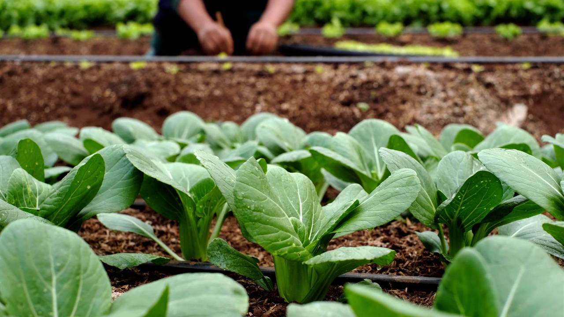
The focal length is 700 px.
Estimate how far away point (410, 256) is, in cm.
85.0
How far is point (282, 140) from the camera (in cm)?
100.2
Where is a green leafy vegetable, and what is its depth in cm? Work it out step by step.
Position in the image: (307, 222)
Edge pixels: (229, 205), (394, 252)
Size in the image = √((394 - 229)² + (252 - 205)²) = 172 px
Actual size ≈ 17.0 cm
Distance = focal length · actual size / size in the image = 700 · 17.0 / 172 = 69.2 cm
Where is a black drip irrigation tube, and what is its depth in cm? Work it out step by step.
Position in the image: (338, 281)
Edge pixels: (140, 265), (437, 283)
Size in the image = √((437 - 140)² + (283 - 265)²) = 298 px
Actual size ≈ 33.0 cm
Distance = focal length · actual size / size in the image = 700 · 33.0 / 298 = 77.5 cm
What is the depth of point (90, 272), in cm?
61.0
